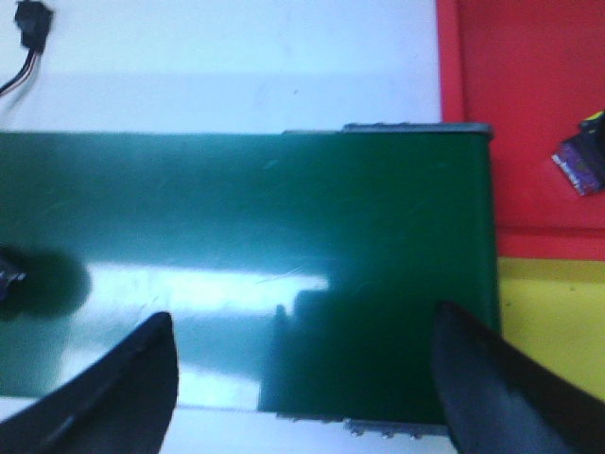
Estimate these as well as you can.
[INFO] sideways and up-down TCP shift to the red tray located at (529, 113): right 15.0 centimetres, up 2.4 centimetres
[INFO] Euclidean distance to the yellow tray located at (553, 323) from fingertips: 23.2 centimetres
